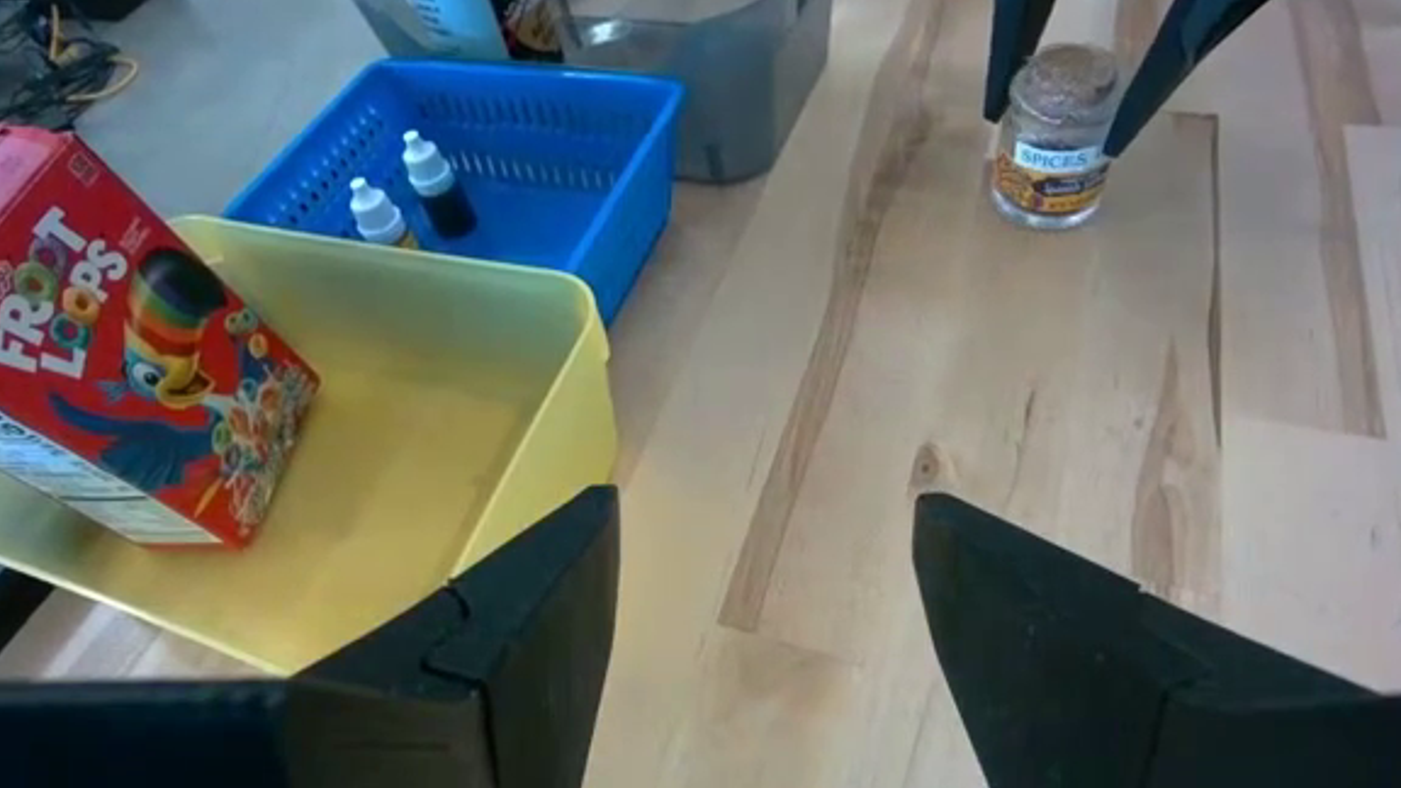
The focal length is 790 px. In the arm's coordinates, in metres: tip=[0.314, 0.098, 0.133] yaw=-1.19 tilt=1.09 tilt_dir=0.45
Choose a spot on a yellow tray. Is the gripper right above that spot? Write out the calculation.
Yellow tray: at (460, 424)
Where the gripper would land: (810, 786)
Gap right in the picture ≈ -0.115 m
Gap up in the picture ≈ 0.125 m
Picture right, in the arm's axes = (cos(yaw), sin(yaw)) = (cos(-1.19), sin(-1.19)) = (0.372, -0.928)
Picture up, in the arm's axes = (-sin(yaw), cos(yaw)) = (0.928, 0.372)
Move = gap right × picture right + gap up × picture up = -0.115 × (0.372, -0.928) + 0.125 × (0.928, 0.372) = (0.073, 0.153) m
Target = tip + move = (0.314, 0.098) + (0.073, 0.153) = (0.387, 0.251) m
Length of the move = √(0.073² + 0.153²) = 0.170 m
Lined up (within 0.02 m)? 0.170 ≥ 0.02, so no
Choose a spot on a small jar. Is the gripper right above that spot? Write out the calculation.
Small jar: at (1049, 166)
Where the gripper would land: (810, 786)
Gap right in the picture ≈ 0.106 m
Gap up in the picture ≈ 0.186 m
Picture right, in the arm's axes = (cos(yaw), sin(yaw)) = (cos(-1.19), sin(-1.19)) = (0.372, -0.928)
Picture up, in the arm's axes = (-sin(yaw), cos(yaw)) = (0.928, 0.372)
Move = gap right × picture right + gap up × picture up = 0.106 × (0.372, -0.928) + 0.186 × (0.928, 0.372) = (0.212, -0.029) m
Target = tip + move = (0.314, 0.098) + (0.212, -0.029) = (0.526, 0.069) m
Length of the move = √(0.212² + (-0.029)²) = 0.214 m
Lined up (within 0.02 m)? 0.214 ≥ 0.02, so no
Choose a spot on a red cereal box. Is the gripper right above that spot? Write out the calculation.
Red cereal box: at (103, 375)
Where the gripper would land: (810, 786)
Gap right in the picture ≈ -0.185 m
Gap up in the picture ≈ 0.090 m
Picture right, in the arm's axes = (cos(yaw), sin(yaw)) = (cos(-1.19), sin(-1.19)) = (0.372, -0.928)
Picture up, in the arm's axes = (-sin(yaw), cos(yaw)) = (0.928, 0.372)
Move = gap right × picture right + gap up × picture up = -0.185 × (0.372, -0.928) + 0.090 × (0.928, 0.372) = (0.015, 0.205) m
Target = tip + move = (0.314, 0.098) + (0.015, 0.205) = (0.329, 0.303) m
Length of the move = √(0.015² + 0.205²) = 0.206 m
Lined up (within 0.02 m)? 0.206 ≥ 0.02, so no
